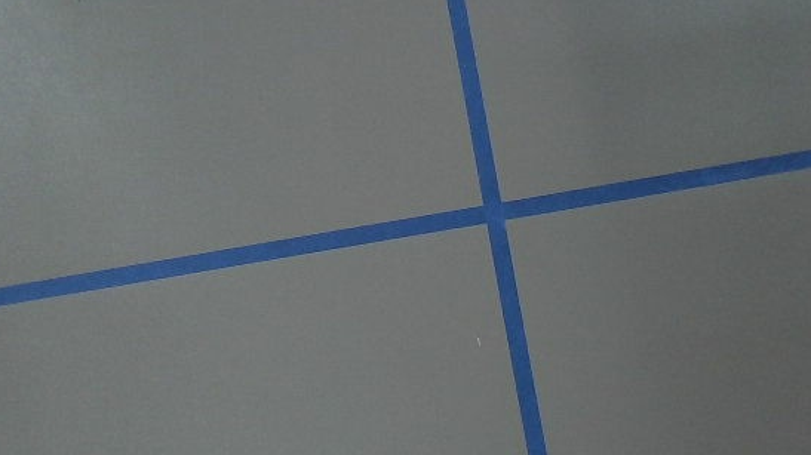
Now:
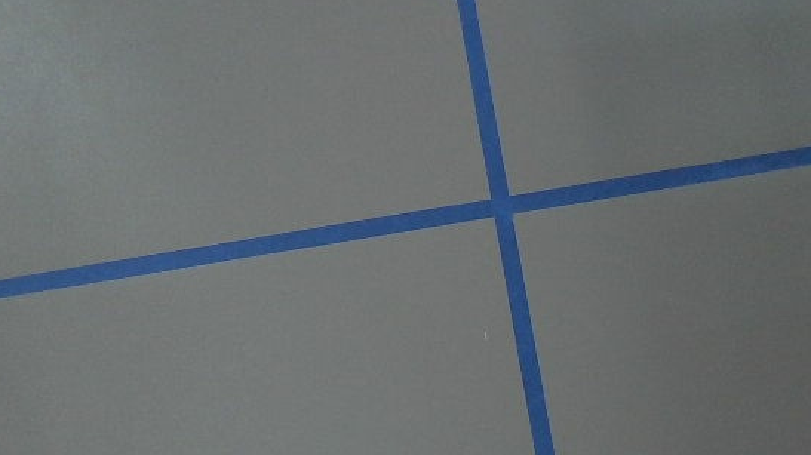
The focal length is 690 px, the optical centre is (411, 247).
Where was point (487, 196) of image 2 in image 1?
[479, 202]
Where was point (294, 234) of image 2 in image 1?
[288, 242]
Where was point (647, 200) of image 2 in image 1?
[638, 206]
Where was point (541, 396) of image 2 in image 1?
[535, 401]
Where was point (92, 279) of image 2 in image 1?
[89, 287]
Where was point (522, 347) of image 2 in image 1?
[515, 352]
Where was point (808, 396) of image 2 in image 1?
[800, 400]
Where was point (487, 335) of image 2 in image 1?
[480, 341]
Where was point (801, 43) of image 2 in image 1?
[790, 49]
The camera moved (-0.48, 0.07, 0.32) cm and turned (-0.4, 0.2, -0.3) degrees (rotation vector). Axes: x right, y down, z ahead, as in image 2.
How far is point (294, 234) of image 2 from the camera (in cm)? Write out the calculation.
Match in image 1: (288, 242)
Lens distortion: small
Corrected for the turn = (288, 242) rotated by (0.4, -0.2, 0.3) degrees = (286, 237)
Disparity in x = 286 − 294 = -8 px, too small to triangulate
Estimated depth ≈ 37.4 cm
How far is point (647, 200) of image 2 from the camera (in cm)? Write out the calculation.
Match in image 1: (638, 206)
Lens distortion: small
Corrected for the turn = (638, 206) rotated by (0.4, -0.2, 0.3) degrees = (636, 202)
Disparity in x = 636 − 647 = -11 px
Pixels from centre = 636 − 411 = 225 px
Depth = (focal length × move right − pixels from centre × move ahead) / disparity = (690 × (-0.48) − 225 × 0.32) / (-11) = (-331.2 − 72) / (-11) = -403.2 / (-11) = 36.7 cm
